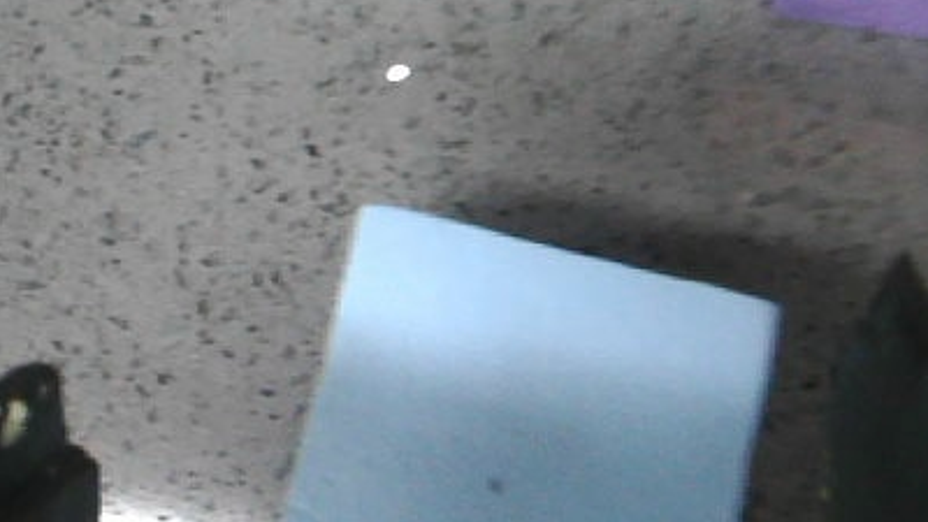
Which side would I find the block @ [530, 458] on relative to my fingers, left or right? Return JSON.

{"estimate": "right"}

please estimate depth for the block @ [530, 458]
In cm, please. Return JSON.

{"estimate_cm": 15}

